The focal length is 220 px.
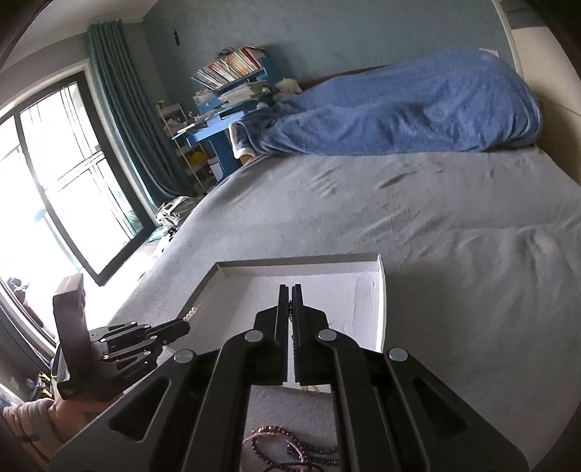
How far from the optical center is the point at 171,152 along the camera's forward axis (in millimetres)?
1862

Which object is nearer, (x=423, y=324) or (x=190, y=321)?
(x=423, y=324)

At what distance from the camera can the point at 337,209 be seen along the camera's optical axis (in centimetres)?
48.0

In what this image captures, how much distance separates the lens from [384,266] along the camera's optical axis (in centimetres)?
31.2

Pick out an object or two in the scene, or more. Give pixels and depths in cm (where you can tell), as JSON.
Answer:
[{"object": "bracelets", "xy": [291, 447]}, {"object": "pearls", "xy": [193, 313], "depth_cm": 33.8}, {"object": "tray", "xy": [381, 291]}]

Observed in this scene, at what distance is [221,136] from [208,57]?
816mm

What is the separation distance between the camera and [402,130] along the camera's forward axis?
66.6cm

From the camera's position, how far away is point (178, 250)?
1.863 feet

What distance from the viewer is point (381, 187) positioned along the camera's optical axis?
494 millimetres

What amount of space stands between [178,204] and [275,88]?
1.18 metres

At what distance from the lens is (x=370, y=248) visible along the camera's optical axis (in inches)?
13.91

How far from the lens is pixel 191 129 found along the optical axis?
4.698ft

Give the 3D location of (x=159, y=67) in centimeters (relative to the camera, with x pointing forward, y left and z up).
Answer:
(157.5, 138.4, 184.4)

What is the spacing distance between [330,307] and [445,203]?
0.32m

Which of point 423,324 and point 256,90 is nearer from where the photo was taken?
point 423,324

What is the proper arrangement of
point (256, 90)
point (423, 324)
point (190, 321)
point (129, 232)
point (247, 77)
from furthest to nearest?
point (129, 232), point (247, 77), point (256, 90), point (190, 321), point (423, 324)

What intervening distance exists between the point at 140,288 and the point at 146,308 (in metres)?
0.09

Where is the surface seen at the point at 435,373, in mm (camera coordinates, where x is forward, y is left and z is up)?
(162, -154, -140)
